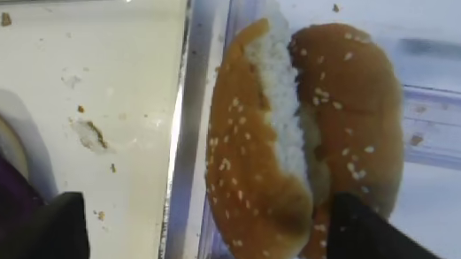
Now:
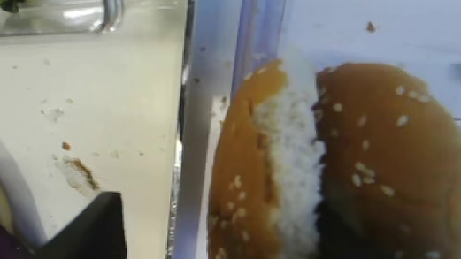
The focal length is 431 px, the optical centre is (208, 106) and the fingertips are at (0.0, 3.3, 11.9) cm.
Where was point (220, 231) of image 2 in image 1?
[223, 146]
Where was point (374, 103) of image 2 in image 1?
[329, 47]
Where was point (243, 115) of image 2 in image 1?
[236, 55]
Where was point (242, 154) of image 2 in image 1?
[237, 82]
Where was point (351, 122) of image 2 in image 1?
[313, 61]
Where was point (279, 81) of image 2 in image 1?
[262, 28]
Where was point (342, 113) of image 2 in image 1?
[307, 56]
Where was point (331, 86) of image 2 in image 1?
[299, 39]
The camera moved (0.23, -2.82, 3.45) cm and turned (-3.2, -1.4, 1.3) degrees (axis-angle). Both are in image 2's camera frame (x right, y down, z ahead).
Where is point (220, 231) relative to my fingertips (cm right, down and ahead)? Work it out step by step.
Same point in image 1: (223, 146)
Lens distortion: small
With the camera's turn undone = (223, 146) rotated by (3.2, 1.4, -1.3) degrees = (234, 121)
Shift in y = 121 - 231 = -110 px
Pixels from centre = 121 - 106 = 15 px
Depth = (focal length * move down - pixels from centre * move ahead) / shift = (431 * (-2.82) - 15 * 3.45) / (-110) = (-1215.42 - 51.75) / (-110) = -1267.17 / (-110) = 11.5 cm
Right of the camera = (x - centre x) * depth / focal length = (220 - 208) * 11.5 / 431 = 0.3 cm
Down from the camera = (y - centre y) * depth / focal length = (231 - 106) * 11.5 / 431 = 3.3 cm
Offset = (right, down, depth) - fingertips = (0.3, 3.3, 11.5) - (0.0, 3.3, 11.9) = (0.3, 0.0, -0.4) cm
Would closing now pinch that exact spot? yes
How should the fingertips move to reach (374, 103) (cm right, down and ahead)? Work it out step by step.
Same point in image 1: (329, 47)
Lens distortion: small
With the camera's turn undone = (329, 47) rotated by (3.2, 1.4, -1.3) degrees = (340, 19)
Shift in y = 19 - 103 = -84 px
Pixels from centre = 19 - 106 = -87 px
Depth = (focal length * move down - pixels from centre * move ahead) / shift = (431 * (-2.82) - (-87) * 3.45) / (-84) = (-1215.42 - (-300.15)) / (-84) = -915.27 / (-84) = 10.9 cm
Right of the camera = (x - centre x) * depth / focal length = (374 - 208) * 10.9 / 431 = 4.2 cm
Down from the camera = (y - centre y) * depth / focal length = (103 - 106) * 10.9 / 431 = -0.1 cm
Offset = (right, down, depth) - fingertips = (4.2, -0.1, 10.9) - (0.0, 3.3, 11.9) = (4.2, -3.4, -1.0) cm
Would closing now pinch that exact spot? no
